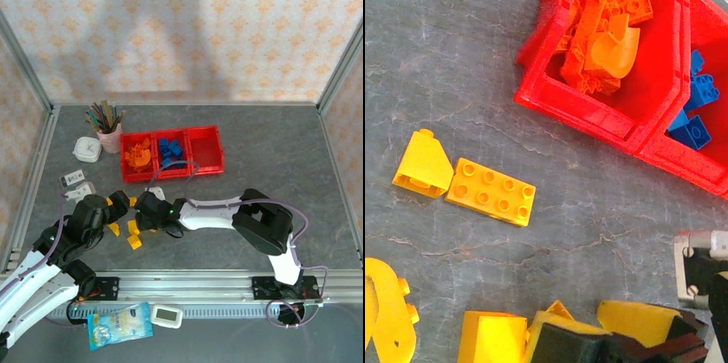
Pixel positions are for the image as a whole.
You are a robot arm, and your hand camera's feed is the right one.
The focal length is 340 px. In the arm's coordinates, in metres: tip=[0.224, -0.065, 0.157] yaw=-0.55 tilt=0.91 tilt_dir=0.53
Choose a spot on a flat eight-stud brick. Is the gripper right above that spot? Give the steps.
Flat eight-stud brick: at (491, 191)
Going straight down, the gripper lands at: (423, 285)
Error right in the picture ≈ 0.041 m
Error up in the picture ≈ 0.064 m
Picture right, in the arm's axes = (cos(yaw), sin(yaw)) = (cos(-0.55), sin(-0.55)) = (0.853, -0.523)
Picture up, in the arm's axes = (-sin(yaw), cos(yaw)) = (0.523, 0.853)
Move = error right · picture right + error up · picture up = 0.041 · (0.853, -0.523) + 0.064 · (0.523, 0.853) = (0.068, 0.033) m
Target = tip + move = (0.224, -0.065) + (0.068, 0.033) = (0.292, -0.032) m
Length of the move = √(0.068² + 0.033²) = 0.076 m
Lined up (within 0.02 m)? 0.076 ≥ 0.02, so no
